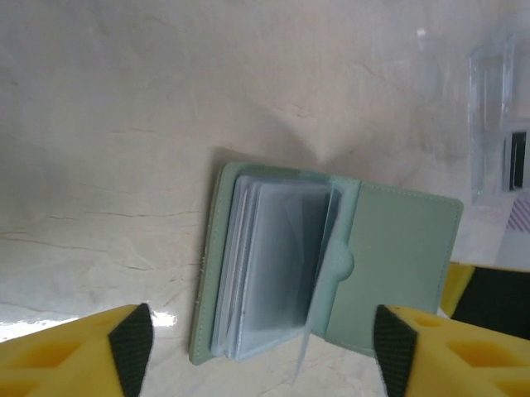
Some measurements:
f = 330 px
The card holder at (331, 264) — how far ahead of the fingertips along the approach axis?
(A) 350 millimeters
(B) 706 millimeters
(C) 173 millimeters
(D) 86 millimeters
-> (D) 86 millimeters
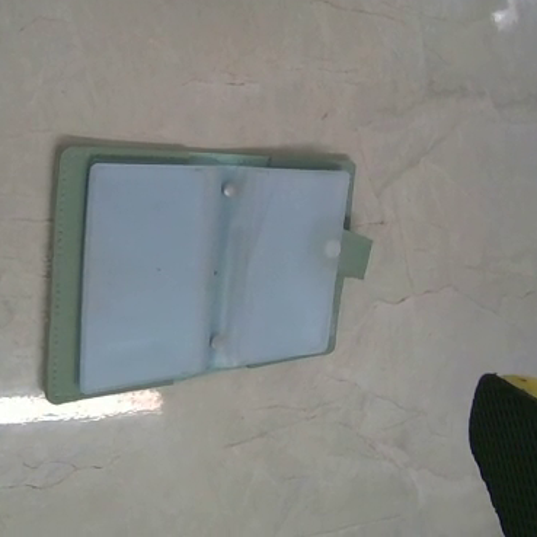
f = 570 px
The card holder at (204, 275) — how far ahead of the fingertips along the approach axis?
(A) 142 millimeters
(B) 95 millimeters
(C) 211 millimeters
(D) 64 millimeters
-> (A) 142 millimeters
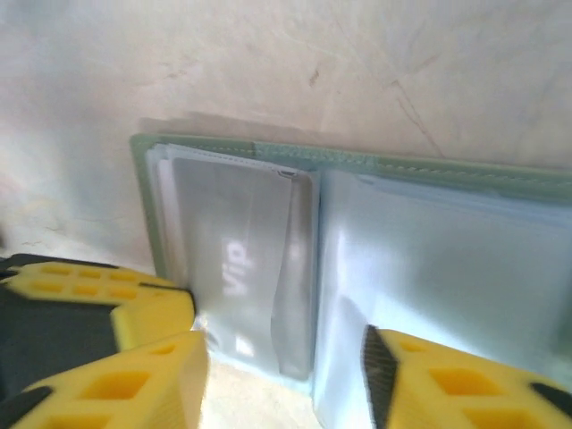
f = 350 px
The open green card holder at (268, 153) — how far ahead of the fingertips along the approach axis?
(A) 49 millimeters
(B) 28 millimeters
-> (A) 49 millimeters
